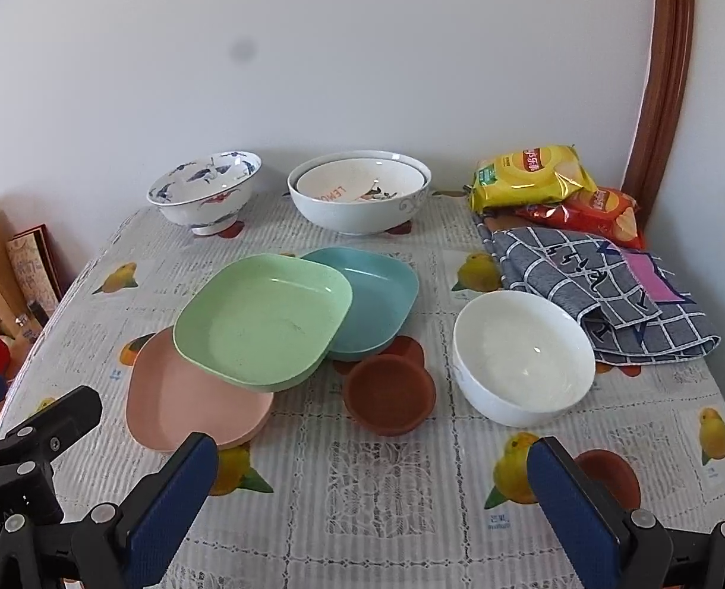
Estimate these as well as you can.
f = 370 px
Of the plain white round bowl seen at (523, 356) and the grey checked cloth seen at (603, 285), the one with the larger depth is the grey checked cloth.
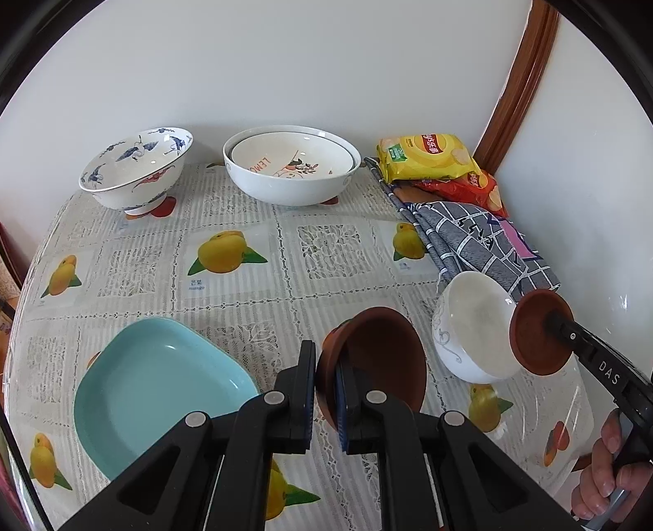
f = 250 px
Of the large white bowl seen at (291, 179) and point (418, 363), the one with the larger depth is the large white bowl seen at (291, 179).
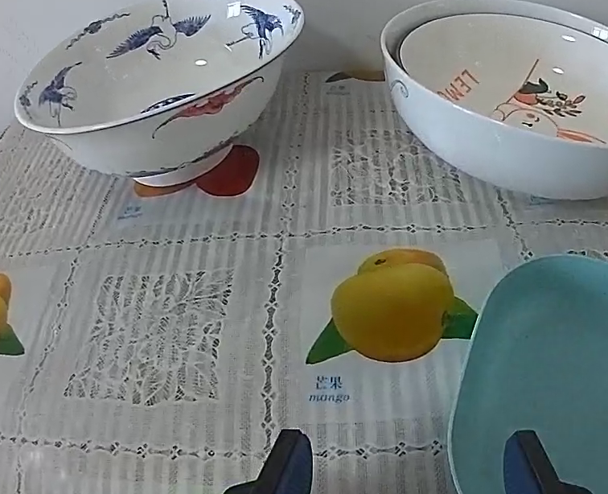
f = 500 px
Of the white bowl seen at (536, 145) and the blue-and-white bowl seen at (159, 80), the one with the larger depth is the blue-and-white bowl.
